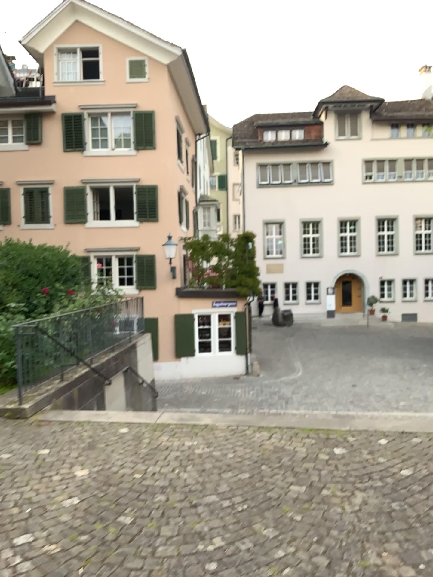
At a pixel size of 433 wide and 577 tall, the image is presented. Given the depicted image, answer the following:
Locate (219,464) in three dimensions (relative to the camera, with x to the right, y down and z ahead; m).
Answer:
(0.01, 1.47, 4.02)

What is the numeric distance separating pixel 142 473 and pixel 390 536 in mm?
1867

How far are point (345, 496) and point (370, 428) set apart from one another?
56.7 inches

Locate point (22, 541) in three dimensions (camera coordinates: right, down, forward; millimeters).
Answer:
(-1163, 1517, 2900)

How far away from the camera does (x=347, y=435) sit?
4.64m

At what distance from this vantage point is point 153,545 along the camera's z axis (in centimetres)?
287

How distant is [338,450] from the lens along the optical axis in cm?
426

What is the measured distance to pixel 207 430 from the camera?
483cm

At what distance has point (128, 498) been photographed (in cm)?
343

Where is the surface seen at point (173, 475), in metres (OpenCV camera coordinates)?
(-0.34, 1.48, 3.80)

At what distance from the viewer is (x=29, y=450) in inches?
170

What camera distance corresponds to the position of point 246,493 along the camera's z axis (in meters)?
3.51

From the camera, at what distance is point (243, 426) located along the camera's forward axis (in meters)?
4.92

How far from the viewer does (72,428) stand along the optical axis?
489cm
